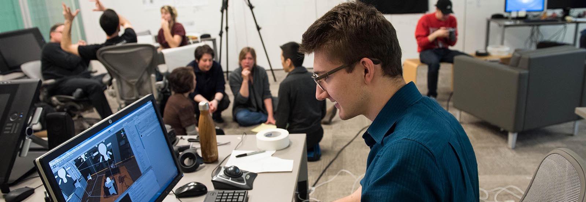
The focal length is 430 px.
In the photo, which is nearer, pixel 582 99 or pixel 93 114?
pixel 582 99

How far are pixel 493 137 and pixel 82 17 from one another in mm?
6193

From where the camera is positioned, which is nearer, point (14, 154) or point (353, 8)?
point (353, 8)

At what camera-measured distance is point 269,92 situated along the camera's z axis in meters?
4.02

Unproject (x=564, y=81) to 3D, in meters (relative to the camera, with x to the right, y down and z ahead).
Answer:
(2.07, -0.15, 3.25)

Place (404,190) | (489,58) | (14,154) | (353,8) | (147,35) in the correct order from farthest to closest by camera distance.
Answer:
(147,35) > (489,58) > (14,154) > (353,8) > (404,190)

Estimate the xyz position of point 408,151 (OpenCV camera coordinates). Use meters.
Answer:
(0.24, 0.11, 0.90)

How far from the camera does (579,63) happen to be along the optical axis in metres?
3.22

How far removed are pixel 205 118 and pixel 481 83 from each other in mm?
2637

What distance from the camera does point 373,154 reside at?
3.47 feet

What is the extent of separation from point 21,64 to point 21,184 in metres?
3.28

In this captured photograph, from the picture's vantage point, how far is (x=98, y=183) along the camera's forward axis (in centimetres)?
109

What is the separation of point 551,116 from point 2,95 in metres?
3.58

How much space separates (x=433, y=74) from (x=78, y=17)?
5.41 m

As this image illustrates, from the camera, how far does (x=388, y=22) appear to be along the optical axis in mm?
1068

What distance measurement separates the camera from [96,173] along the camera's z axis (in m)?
1.09

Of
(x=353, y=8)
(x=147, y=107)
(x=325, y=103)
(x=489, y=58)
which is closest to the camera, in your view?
(x=353, y=8)

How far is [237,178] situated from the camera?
1537 mm

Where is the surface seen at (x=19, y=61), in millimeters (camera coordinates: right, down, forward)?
(-2834, -408, 4406)

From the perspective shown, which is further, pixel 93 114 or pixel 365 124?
pixel 93 114

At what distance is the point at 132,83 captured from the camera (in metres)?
3.82

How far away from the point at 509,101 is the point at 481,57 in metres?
1.77

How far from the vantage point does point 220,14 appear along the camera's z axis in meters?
6.61
